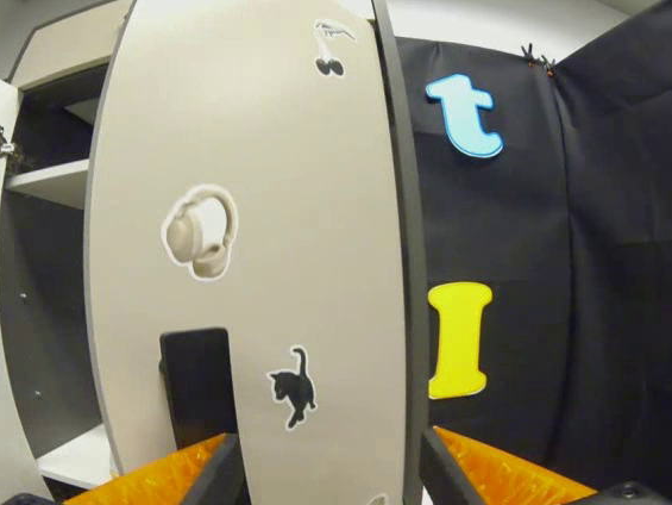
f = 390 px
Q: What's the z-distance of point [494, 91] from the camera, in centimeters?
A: approximately 99.8 cm
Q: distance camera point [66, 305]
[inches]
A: approximately 19.8 in
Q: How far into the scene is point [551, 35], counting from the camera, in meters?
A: approximately 1.059 m
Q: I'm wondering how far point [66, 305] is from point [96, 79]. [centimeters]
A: approximately 39.9 cm
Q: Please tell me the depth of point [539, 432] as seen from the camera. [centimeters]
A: approximately 91.9 cm
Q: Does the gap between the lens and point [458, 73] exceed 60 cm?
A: yes
